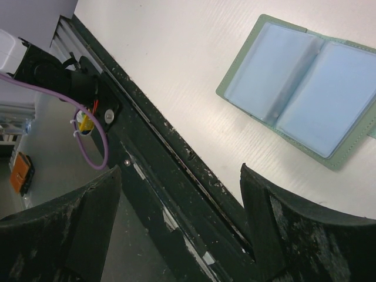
1. Identify whether the open card holder at (306,88) is left or right of the gripper in the image.
(a) right (b) left
a
